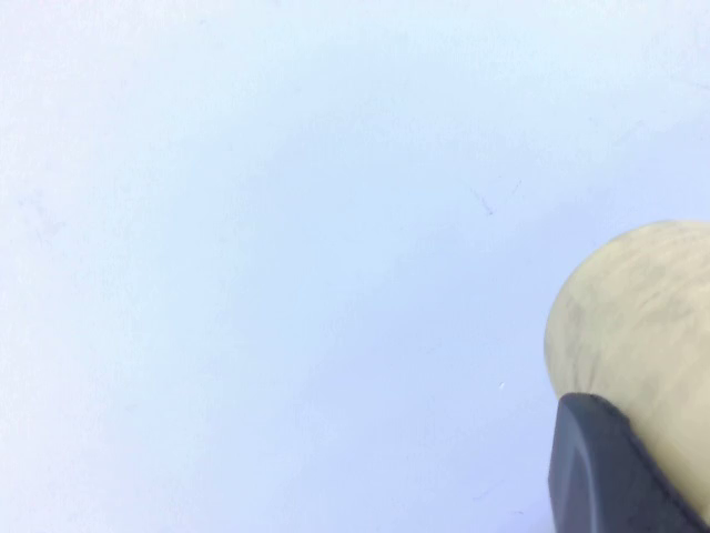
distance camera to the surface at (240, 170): 0.453 meters
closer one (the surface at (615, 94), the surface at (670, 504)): the surface at (670, 504)
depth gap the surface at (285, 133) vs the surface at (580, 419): 0.350 meters
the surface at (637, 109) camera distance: 0.492 meters
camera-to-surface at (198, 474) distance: 0.494 meters
